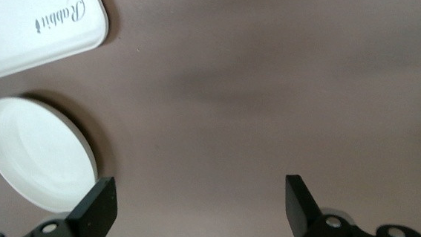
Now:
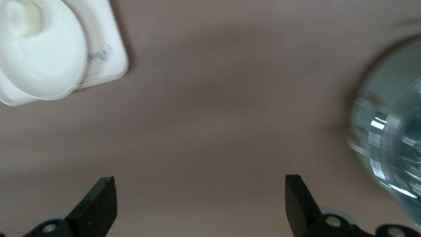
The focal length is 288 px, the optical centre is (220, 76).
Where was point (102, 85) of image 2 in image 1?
[76, 57]
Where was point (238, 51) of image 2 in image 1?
[282, 4]
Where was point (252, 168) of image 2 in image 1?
hidden
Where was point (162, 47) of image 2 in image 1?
out of view
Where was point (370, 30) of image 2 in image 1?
out of view
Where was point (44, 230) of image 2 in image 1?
on the gripper
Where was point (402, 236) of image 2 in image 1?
on the gripper
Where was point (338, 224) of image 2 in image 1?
on the gripper
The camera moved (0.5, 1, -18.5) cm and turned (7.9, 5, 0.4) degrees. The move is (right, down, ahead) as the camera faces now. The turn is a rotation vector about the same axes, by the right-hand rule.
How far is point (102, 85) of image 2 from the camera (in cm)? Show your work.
In image 1: (76, 57)
Lens distortion: small
Corrected for the turn = (76, 57) rotated by (-7.9, -5, -0.4) degrees = (43, 98)
Shift in x = 43 - 102 = -59 px
Pixels from centre = 43 - 220 = -177 px
Depth = (focal length * move right - pixels from centre * move ahead) / shift = (288 * 0.5 - (-177) * (-18.5)) / (-59) = (144 - 3274.5) / (-59) = -3130.5 / (-59) = 53.1 cm
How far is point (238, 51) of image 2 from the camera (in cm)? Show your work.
In image 1: (282, 4)
Lens distortion: small
Corrected for the turn = (282, 4) rotated by (-7.9, -5, -0.4) degrees = (255, 45)
Shift in x = 255 - 238 = 17 px
Pixels from centre = 255 - 220 = 35 px
Depth = (focal length * move right - pixels from centre * move ahead) / shift = (288 * 0.5 - 35 * (-18.5)) / 17 = (144 - (-647.5)) / 17 = 791.5 / 17 = 46.6 cm
